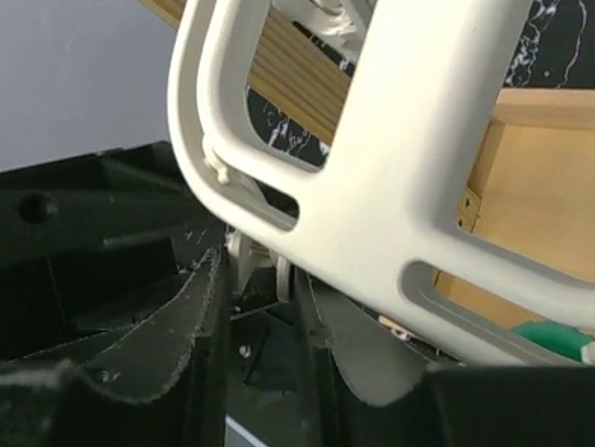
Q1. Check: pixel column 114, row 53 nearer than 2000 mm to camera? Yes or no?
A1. Yes.

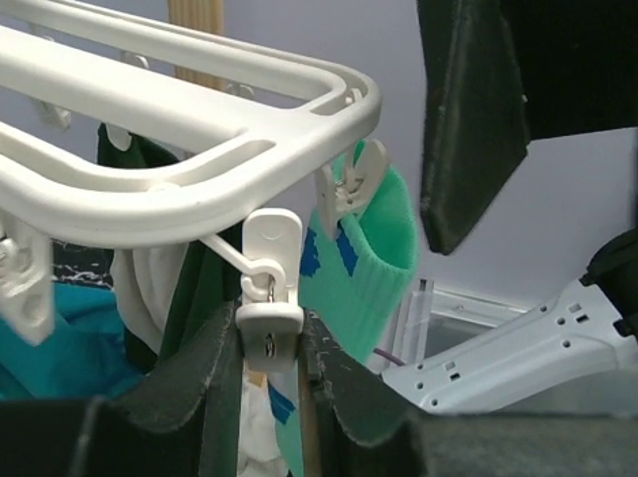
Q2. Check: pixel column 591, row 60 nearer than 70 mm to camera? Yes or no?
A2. No.

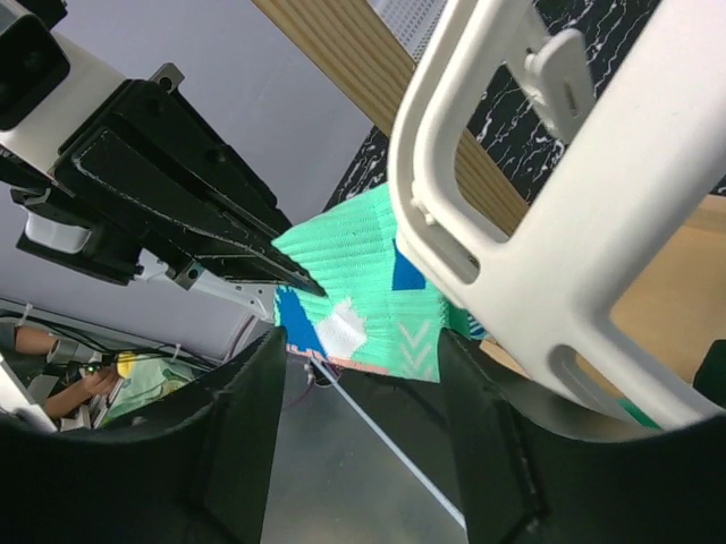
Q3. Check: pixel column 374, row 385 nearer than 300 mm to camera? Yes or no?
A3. No.

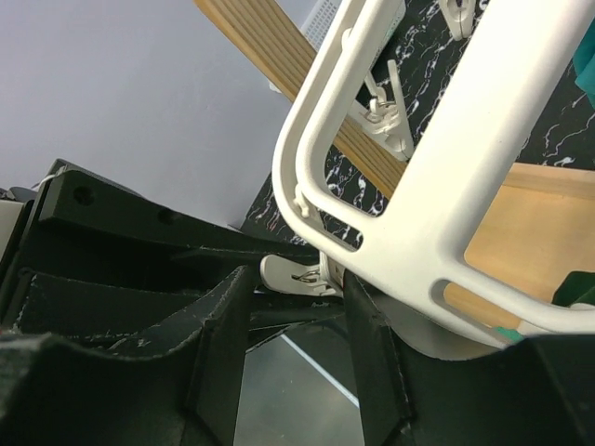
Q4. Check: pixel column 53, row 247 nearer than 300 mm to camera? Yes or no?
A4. Yes.

